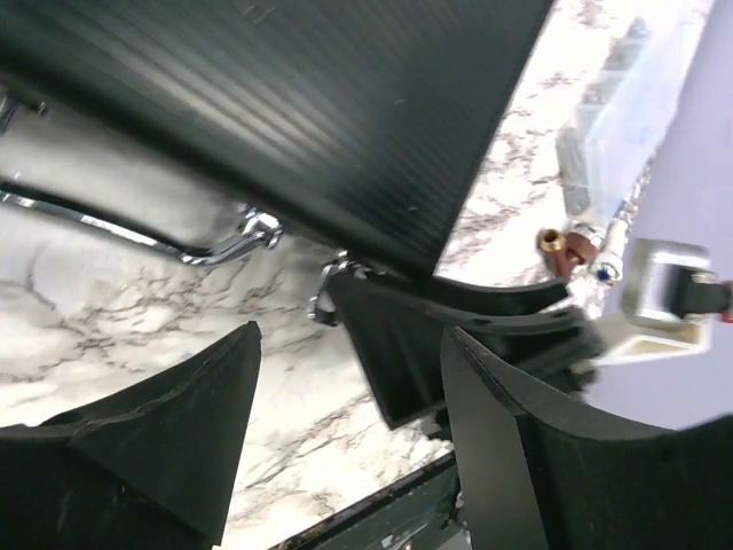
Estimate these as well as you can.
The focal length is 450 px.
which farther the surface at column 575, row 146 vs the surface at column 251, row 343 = surface at column 575, row 146
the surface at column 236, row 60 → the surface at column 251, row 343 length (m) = 0.086
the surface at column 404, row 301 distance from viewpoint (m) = 0.215
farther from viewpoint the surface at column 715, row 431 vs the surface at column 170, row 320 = surface at column 170, row 320
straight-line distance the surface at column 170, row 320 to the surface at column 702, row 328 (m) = 0.243
